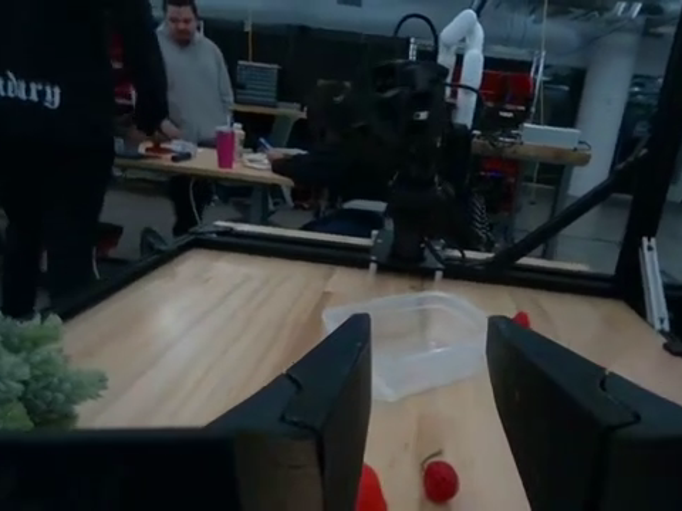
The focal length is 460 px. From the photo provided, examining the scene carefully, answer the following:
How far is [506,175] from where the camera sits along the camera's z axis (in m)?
3.064

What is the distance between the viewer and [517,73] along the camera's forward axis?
3.688 meters

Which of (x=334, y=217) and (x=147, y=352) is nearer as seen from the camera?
(x=147, y=352)

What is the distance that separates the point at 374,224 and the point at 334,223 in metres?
0.195

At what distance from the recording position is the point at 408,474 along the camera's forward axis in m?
0.336

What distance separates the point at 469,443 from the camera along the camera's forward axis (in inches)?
14.61

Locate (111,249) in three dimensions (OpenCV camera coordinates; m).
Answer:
(-1.354, -0.037, 2.877)

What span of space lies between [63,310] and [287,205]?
2.886 m

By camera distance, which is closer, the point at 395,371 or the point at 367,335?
the point at 367,335

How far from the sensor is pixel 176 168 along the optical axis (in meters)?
2.143

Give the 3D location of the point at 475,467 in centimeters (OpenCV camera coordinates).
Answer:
(10.4, 16.5, 34.5)

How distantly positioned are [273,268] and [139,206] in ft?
11.841

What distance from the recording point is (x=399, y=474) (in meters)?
0.336

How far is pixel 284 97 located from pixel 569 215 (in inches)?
153.77

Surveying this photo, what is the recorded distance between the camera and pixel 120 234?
2.882m

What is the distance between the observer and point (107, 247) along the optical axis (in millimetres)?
2812

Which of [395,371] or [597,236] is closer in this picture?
[395,371]

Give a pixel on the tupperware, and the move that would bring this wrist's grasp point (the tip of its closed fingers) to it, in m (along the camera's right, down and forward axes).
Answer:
(407, 341), offset (0.057, 0.081, 0.427)
